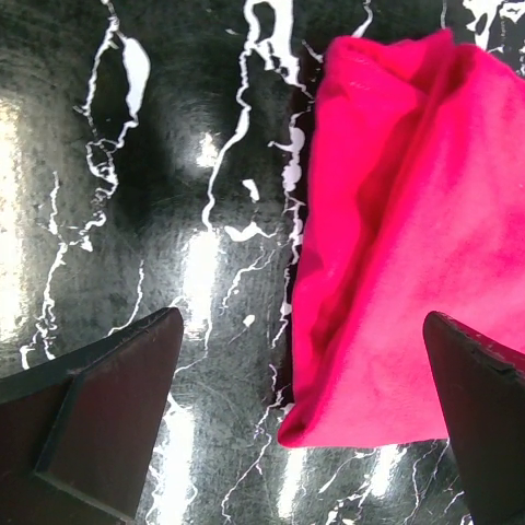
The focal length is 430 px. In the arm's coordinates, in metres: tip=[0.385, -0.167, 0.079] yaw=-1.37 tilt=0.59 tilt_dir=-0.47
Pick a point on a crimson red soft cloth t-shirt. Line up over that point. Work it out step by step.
Crimson red soft cloth t-shirt: pixel (473, 199)
Spot straight below the gripper: (251, 255)
Gap right in the image: about 0.103 m
Gap up in the image: about 0.026 m
Image right, in the arm's axes = (cos(yaw), sin(yaw)) = (cos(-1.37), sin(-1.37)) = (0.199, -0.980)
Image up, in the arm's axes = (-sin(yaw), cos(yaw)) = (0.980, 0.199)
Move = gap right * image right + gap up * image up = 0.103 * (0.199, -0.980) + 0.026 * (0.980, 0.199) = (0.046, -0.096) m
New position = tip + move = (0.385, -0.167) + (0.046, -0.096) = (0.431, -0.263) m
Length of the move = sqrt(0.046^2 + (-0.096)^2) = 0.106 m
Lined up already (within 0.02 m)? 0.106 >= 0.02, so no
